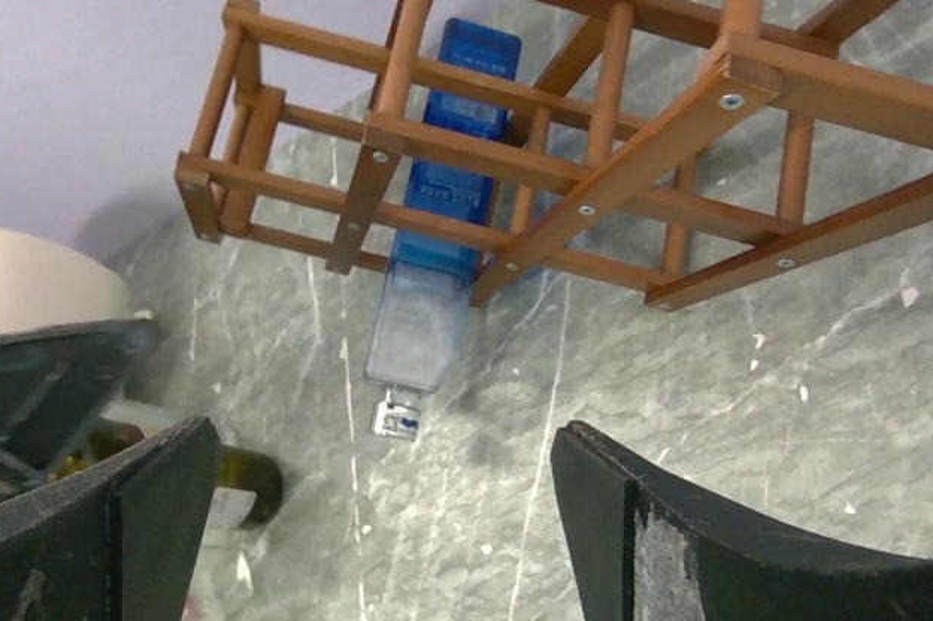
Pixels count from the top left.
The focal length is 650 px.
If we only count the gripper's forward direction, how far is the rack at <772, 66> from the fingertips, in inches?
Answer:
4.8
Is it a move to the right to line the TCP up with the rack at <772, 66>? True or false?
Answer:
True
